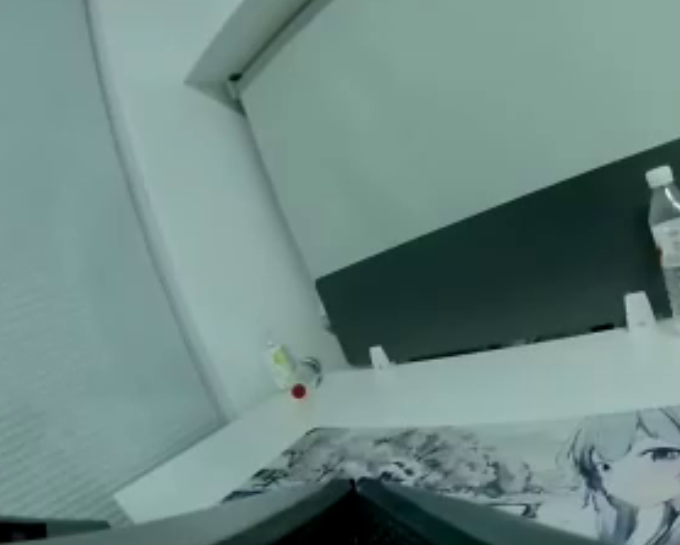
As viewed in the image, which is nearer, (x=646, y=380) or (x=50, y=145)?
(x=646, y=380)

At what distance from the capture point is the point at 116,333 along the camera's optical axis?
806 millimetres

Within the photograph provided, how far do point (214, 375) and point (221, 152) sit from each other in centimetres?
66.4

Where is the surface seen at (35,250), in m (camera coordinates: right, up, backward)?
(-0.704, 0.057, -0.728)

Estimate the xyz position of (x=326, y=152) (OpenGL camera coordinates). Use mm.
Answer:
(-38, 329, -991)

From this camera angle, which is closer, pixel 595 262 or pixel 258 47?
pixel 595 262

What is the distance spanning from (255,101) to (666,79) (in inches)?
42.30

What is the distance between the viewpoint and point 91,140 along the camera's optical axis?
0.876m

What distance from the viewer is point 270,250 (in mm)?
1126

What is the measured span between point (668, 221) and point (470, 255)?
31.6 centimetres

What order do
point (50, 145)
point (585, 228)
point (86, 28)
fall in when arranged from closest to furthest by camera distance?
1. point (585, 228)
2. point (50, 145)
3. point (86, 28)

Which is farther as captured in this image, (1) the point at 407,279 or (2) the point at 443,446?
(1) the point at 407,279

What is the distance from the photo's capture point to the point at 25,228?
72.3 centimetres

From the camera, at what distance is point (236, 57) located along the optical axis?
1062 mm

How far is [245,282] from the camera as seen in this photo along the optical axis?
104.0 cm

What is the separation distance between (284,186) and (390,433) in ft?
2.724

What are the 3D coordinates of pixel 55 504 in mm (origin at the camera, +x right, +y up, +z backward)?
(-617, -485, -600)

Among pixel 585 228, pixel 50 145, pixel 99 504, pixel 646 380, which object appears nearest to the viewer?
pixel 646 380

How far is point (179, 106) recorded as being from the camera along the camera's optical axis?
1039mm

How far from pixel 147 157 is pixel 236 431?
743 millimetres

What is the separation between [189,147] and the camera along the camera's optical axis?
102.9cm

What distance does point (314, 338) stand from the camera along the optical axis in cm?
115.1

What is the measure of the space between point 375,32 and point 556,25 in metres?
0.419
